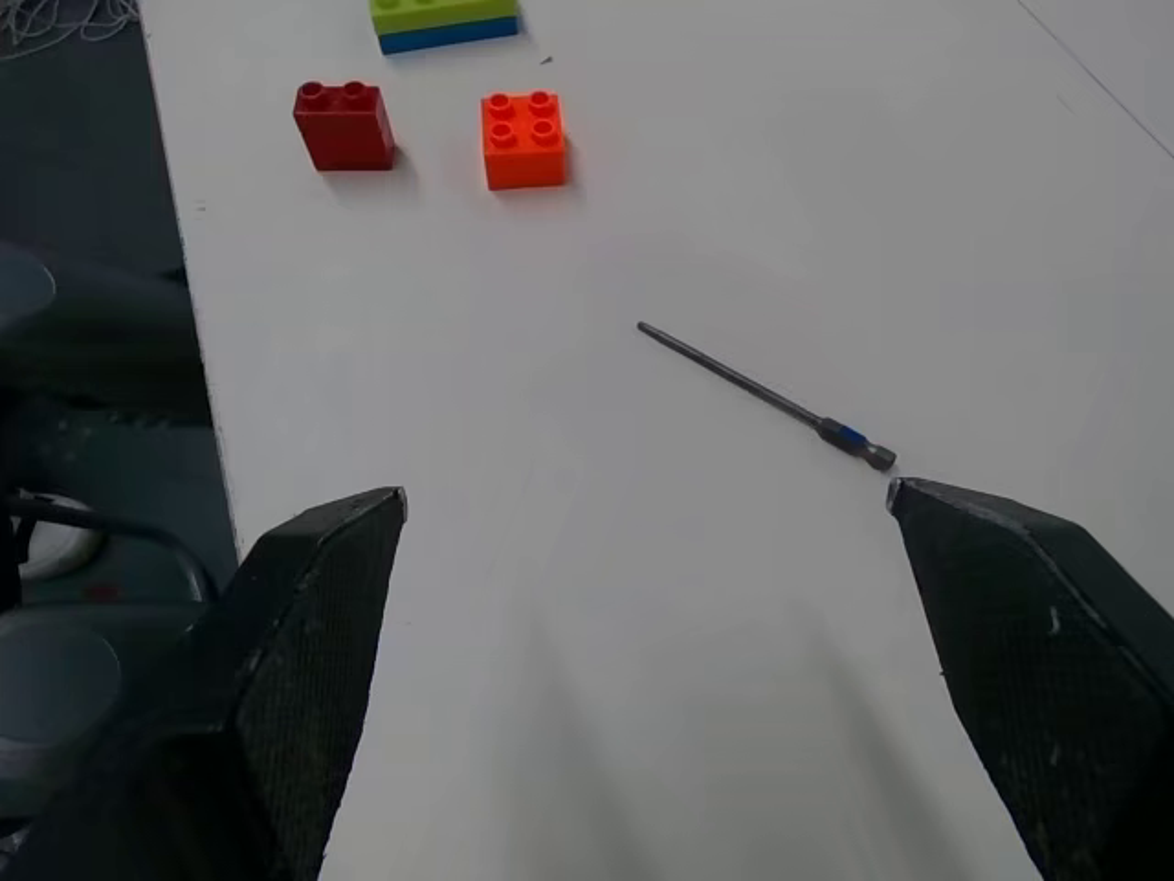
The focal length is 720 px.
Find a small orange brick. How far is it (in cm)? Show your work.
Position in the image: (523, 142)
Edge pixels: (521, 95), (527, 185)
Size in pixels = √((527 - 521)² + (185 - 95)²) = 90 px
Physical size ≈ 3.6 cm
Distance from the camera = focal length × physical size / size in pixels = 720 × 3.6 / 90 = 28.8 cm
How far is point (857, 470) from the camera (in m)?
0.232
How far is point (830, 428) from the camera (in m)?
0.231
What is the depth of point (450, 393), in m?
0.253
